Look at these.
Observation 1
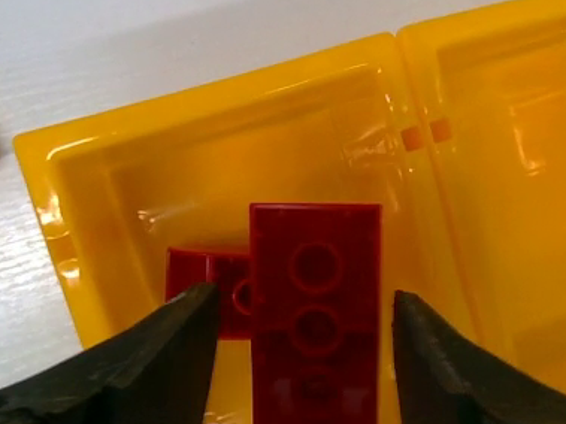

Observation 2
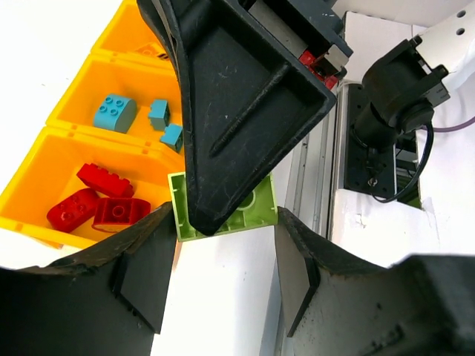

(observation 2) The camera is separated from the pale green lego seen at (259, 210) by 13.6 cm.
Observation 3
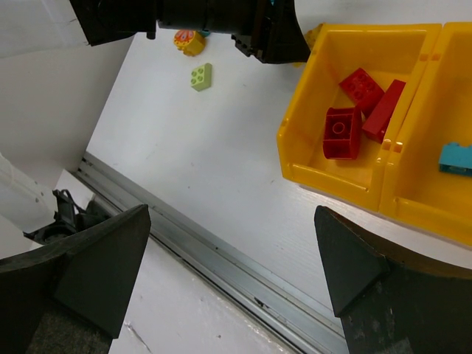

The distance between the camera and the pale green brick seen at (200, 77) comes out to 52.0 cm.
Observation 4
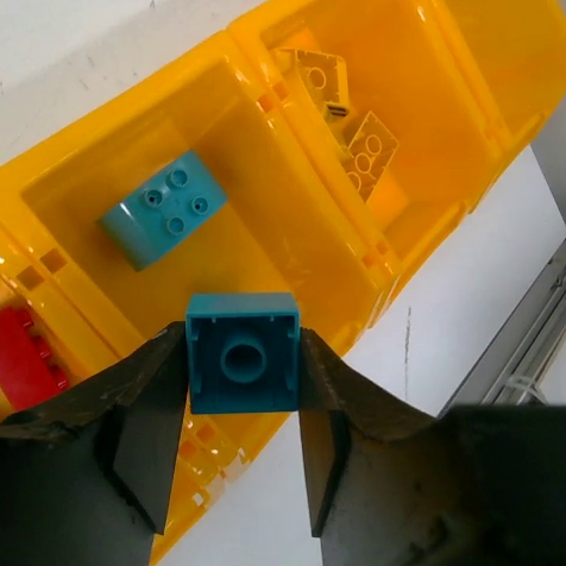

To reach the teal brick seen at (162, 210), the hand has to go left.
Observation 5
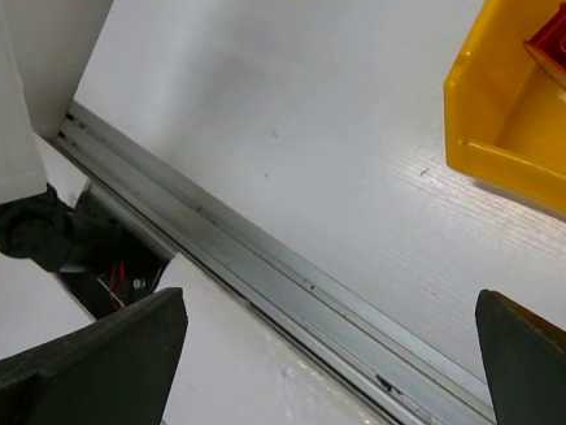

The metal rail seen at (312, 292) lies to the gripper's left.
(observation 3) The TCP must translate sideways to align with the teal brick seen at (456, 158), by 20.0 cm to the right.
